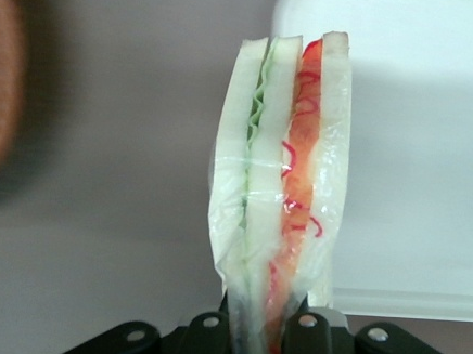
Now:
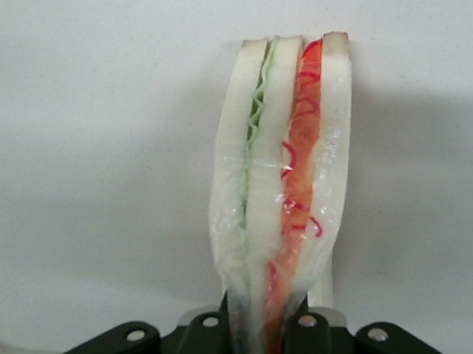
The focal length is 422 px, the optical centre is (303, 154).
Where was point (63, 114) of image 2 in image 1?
[364, 125]
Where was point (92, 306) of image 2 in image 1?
[356, 255]
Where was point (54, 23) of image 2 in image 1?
[370, 66]
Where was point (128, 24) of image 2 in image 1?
[419, 66]
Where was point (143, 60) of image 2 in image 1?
[424, 89]
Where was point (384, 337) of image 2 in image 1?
on the gripper
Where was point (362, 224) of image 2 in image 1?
out of view
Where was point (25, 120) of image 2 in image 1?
hidden
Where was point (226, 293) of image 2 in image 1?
on the gripper
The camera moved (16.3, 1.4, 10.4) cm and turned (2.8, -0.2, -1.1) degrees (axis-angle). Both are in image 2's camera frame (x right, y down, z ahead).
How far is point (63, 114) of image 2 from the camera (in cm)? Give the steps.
Match in image 1: (364, 125)
Lens distortion: small
Corrected for the turn = (364, 125) rotated by (-2.8, 0.2, 1.1) degrees = (366, 147)
Disparity in x = 366 - 63 = 303 px
Pixels from centre = 366 - 303 = 63 px
Depth = (focal length * move right - pixels from centre * move ahead) / disparity = (422 * 16.3 - 63 * 10.4) / 303 = (6878.6 - 655.2) / 303 = 6223.4 / 303 = 20.5 cm
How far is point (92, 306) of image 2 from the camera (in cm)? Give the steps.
Match in image 1: (356, 255)
Lens distortion: small
Corrected for the turn = (356, 255) rotated by (-2.8, 0.2, 1.1) degrees = (356, 278)
Disparity in x = 356 - 92 = 264 px
Pixels from centre = 356 - 303 = 53 px
Depth = (focal length * move right - pixels from centre * move ahead) / disparity = (422 * 16.3 - 53 * 10.4) / 264 = (6878.6 - 551.2) / 264 = 6327.4 / 264 = 24.0 cm
